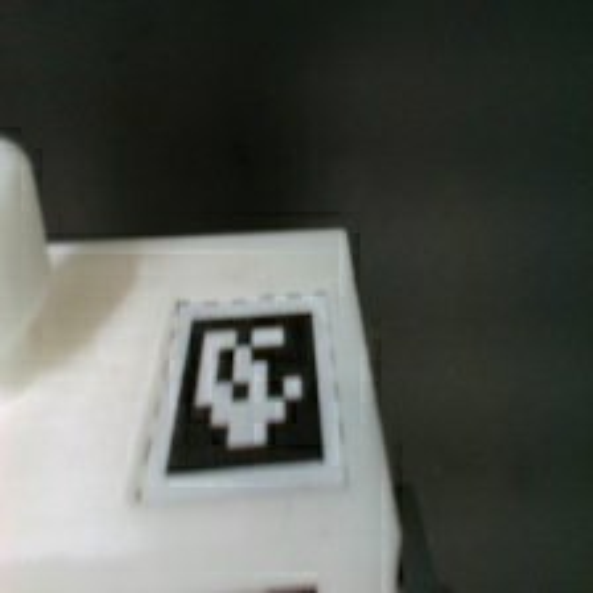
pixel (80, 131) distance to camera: 4.8 inches
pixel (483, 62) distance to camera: 4.5 inches
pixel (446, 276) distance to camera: 5.3 inches
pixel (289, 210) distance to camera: 5.1 inches
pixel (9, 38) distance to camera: 4.5 inches
